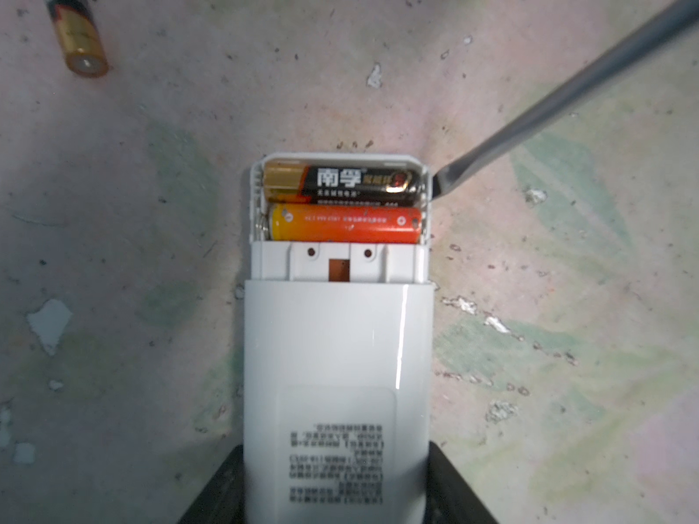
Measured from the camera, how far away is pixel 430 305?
83 millimetres

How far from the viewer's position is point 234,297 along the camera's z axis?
9.4cm

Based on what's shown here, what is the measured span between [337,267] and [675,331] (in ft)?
0.379

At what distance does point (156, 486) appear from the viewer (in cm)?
8.9

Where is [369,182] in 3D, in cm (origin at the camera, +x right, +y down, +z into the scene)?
(0.5, -2.0, 8.4)

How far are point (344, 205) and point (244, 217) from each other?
3.4 cm

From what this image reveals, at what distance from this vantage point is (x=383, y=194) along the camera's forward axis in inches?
3.34

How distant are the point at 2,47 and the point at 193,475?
142 millimetres

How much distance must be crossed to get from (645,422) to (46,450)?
20.2 cm

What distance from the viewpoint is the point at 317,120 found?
0.098 m

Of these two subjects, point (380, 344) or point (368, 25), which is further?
point (368, 25)

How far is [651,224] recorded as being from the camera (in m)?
0.104

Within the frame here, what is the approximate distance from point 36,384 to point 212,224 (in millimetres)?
76

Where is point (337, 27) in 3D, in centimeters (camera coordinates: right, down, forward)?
(-0.4, -6.9, 9.9)

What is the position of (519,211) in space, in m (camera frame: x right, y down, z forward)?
(0.055, -0.015, 0.101)

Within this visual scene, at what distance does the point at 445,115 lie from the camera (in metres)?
0.101

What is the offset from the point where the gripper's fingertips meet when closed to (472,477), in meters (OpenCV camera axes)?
(0.048, 0.010, 0.007)

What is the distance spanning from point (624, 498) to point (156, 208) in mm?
182

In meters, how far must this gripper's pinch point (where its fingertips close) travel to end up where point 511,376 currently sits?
0.065

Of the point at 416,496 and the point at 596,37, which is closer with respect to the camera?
the point at 416,496

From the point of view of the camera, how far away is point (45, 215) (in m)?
0.091

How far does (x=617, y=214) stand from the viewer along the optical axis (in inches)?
4.06

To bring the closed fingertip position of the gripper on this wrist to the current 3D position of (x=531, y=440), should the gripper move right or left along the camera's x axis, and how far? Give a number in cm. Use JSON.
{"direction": "right", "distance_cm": 6.8}
